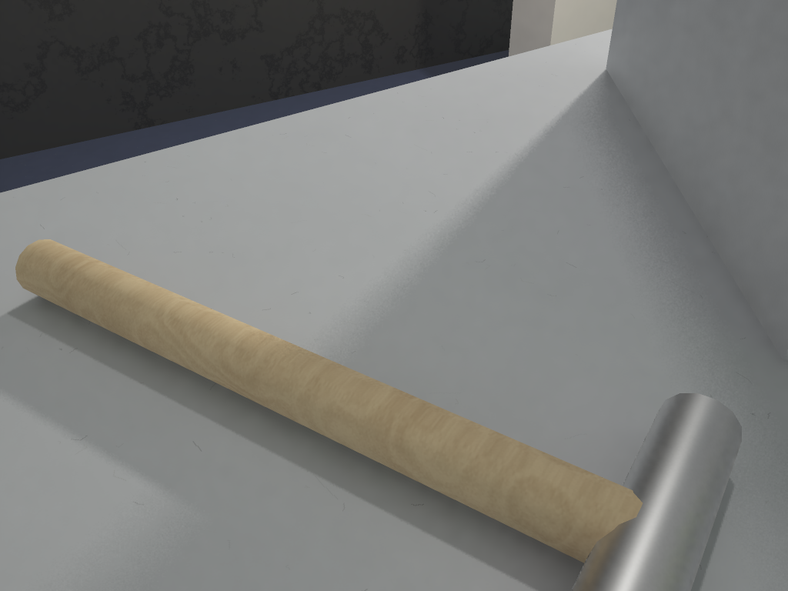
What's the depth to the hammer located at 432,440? Depth: 226 millimeters.
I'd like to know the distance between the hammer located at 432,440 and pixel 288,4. Approximately 2930 millimeters.
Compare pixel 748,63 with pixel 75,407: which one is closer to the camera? Pixel 75,407 is closest.
